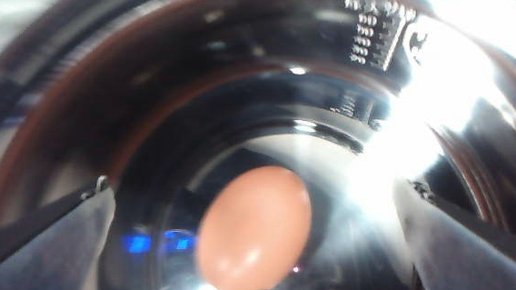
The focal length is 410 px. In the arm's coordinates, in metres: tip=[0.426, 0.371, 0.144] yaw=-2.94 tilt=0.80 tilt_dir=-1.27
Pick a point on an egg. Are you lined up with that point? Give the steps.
Egg: at (254, 232)
Spot straight below the gripper: (263, 207)
Offset right in the image ≈ -0.003 m
Offset up in the image ≈ -0.010 m
Image right, in the arm's axes = (cos(yaw), sin(yaw)) = (cos(-2.94), sin(-2.94)) = (-0.980, -0.200)
Image up, in the arm's axes = (-sin(yaw), cos(yaw)) = (0.200, -0.980)
Move = offset right × image right + offset up × image up = -0.003 × (-0.980, -0.200) + (-0.010) × (0.200, -0.980) = (0.001, 0.010) m
New position = tip + move = (0.426, 0.371) + (0.001, 0.010) = (0.427, 0.381) m
Length of the move = √(0.001² + 0.010²) = 0.010 m
Lined up (within 0.02 m)? 0.010 < 0.02, so yes
